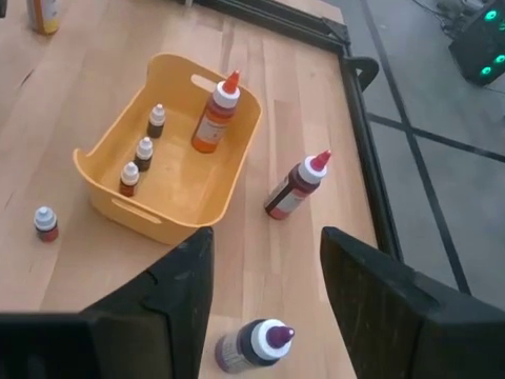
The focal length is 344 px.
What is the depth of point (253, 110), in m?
0.407
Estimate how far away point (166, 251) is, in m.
0.360
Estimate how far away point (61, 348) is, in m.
0.037
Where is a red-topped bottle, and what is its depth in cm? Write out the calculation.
Pixel: (212, 114)
Opposite edges: (205, 105), (231, 117)
Apparent span = sqrt((231 - 205)**2 + (117 - 105)**2) = 29 px
True span ~ 3.2 cm
Depth = focal length * true span / apparent span = 344 * 3.2 / 29 = 38.0 cm
